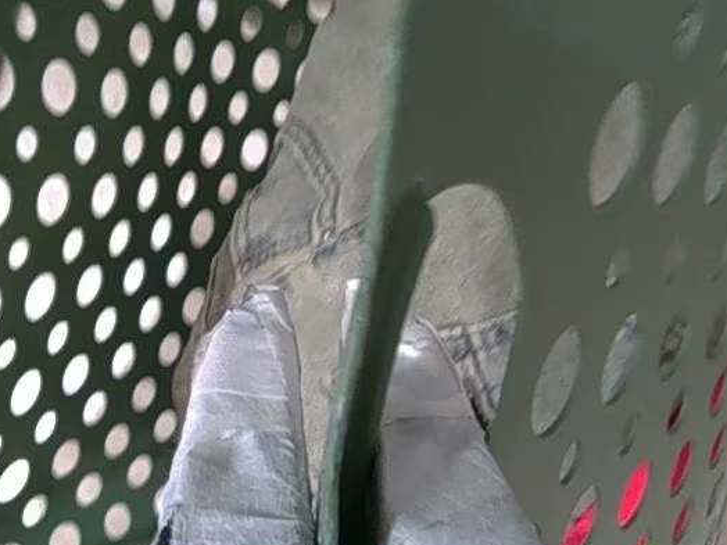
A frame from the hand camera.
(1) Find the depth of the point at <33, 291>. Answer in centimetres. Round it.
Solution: roughly 26 centimetres
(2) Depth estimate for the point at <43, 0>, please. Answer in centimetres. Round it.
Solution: roughly 25 centimetres
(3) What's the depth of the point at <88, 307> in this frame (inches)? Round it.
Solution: roughly 11 inches
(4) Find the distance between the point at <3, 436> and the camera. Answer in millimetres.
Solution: roughly 257 millimetres
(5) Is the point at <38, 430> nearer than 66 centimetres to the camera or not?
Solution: yes
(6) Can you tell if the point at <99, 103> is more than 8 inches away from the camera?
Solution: yes
